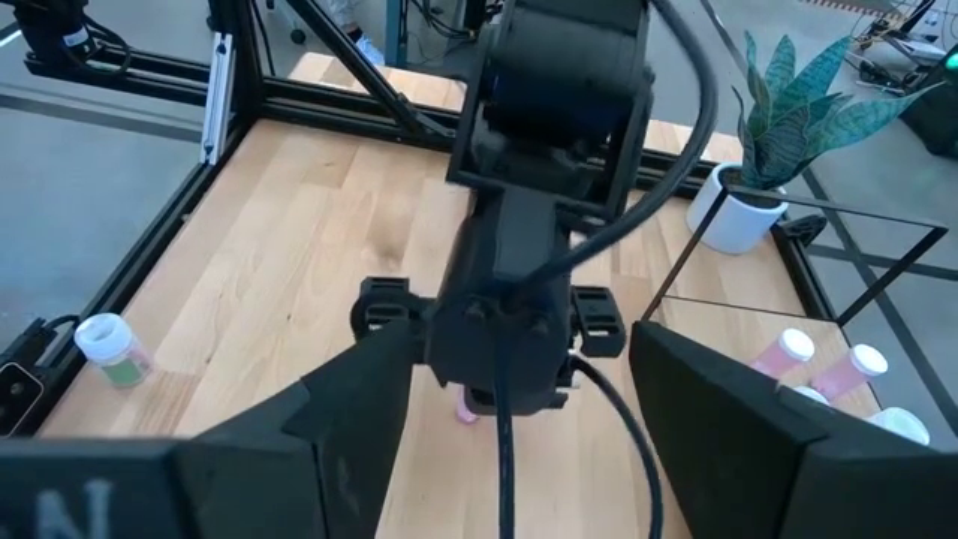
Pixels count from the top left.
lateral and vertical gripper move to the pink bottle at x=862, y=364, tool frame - 314 mm right, 165 mm down
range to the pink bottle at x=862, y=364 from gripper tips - 436 mm
